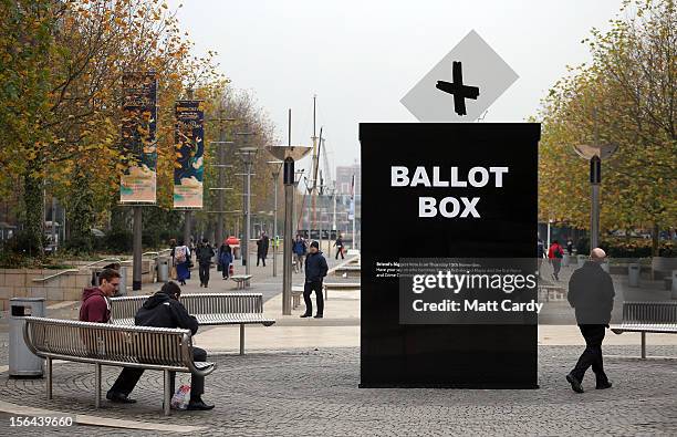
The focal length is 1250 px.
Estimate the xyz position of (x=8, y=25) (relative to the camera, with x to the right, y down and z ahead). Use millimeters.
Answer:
(-6529, -3806, 24688)

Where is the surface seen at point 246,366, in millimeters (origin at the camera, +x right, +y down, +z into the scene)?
(-1268, 2035, 17141)

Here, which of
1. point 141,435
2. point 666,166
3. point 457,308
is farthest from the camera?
point 666,166

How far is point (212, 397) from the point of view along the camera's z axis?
1400 cm

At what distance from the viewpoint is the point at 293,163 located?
28.4 m

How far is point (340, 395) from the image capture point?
14.2 meters

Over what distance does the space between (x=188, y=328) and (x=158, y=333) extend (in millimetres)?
622

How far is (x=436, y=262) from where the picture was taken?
47.9ft

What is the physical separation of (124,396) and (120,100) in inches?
858

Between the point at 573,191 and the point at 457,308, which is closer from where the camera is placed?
the point at 457,308

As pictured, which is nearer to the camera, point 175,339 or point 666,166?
point 175,339

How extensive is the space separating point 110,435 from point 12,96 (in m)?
13.0

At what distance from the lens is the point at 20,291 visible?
103 ft

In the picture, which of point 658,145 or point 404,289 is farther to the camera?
point 658,145

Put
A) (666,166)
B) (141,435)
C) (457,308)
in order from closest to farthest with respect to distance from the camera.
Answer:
1. (141,435)
2. (457,308)
3. (666,166)

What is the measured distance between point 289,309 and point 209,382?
12.6 metres

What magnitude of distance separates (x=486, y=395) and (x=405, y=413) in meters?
1.76

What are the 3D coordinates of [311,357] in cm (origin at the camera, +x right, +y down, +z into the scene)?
(-40, 205, 1841)

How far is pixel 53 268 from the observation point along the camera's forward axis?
110 ft

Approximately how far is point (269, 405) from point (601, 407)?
3.52 metres

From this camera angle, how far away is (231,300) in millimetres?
19672

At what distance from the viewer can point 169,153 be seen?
35.4 metres

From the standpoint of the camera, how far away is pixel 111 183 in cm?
3878
